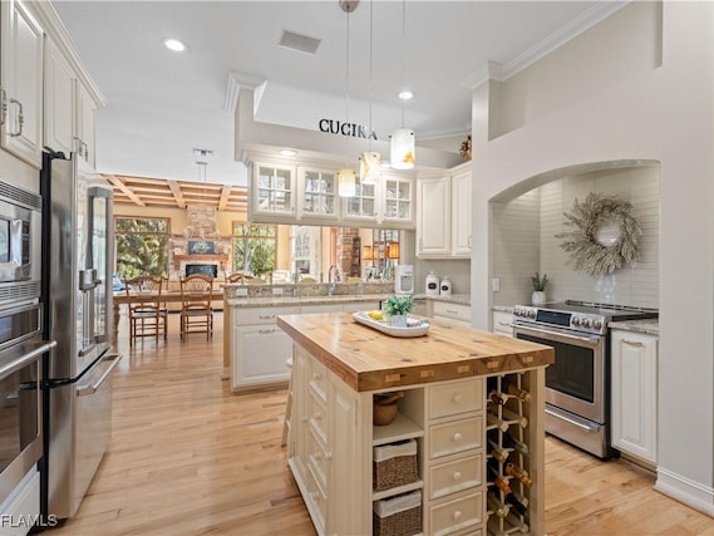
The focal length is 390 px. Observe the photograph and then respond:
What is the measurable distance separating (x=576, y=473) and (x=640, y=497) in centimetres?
33

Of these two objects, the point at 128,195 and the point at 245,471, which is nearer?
the point at 245,471

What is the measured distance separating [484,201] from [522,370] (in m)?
2.25

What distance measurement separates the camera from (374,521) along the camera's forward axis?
4.89 ft

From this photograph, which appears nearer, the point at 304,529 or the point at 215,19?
the point at 304,529

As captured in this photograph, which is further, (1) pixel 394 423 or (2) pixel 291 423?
(2) pixel 291 423

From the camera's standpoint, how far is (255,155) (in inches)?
157

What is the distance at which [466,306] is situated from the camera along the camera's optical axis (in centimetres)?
398

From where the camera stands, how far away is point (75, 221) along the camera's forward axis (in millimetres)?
1944

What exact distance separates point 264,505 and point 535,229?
3.23 metres

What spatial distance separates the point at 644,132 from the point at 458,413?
2023mm

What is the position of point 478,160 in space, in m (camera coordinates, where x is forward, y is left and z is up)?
(3.63, -1.14, 1.01)

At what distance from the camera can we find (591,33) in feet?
9.25

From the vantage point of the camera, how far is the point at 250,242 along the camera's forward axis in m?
11.6

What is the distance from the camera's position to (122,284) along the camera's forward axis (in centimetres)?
861

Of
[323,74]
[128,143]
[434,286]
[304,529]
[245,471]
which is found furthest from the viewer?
[128,143]

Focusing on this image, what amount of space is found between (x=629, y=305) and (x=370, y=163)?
2307 mm

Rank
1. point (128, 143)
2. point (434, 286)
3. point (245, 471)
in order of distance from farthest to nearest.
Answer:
point (128, 143) > point (434, 286) > point (245, 471)

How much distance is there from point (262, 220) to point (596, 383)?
3238mm

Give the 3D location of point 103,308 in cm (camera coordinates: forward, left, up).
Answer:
(237, 148, -24)

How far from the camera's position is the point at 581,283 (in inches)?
132

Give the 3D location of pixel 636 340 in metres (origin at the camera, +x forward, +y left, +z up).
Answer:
(2.33, -1.71, -0.44)

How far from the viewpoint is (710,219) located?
1.93 meters
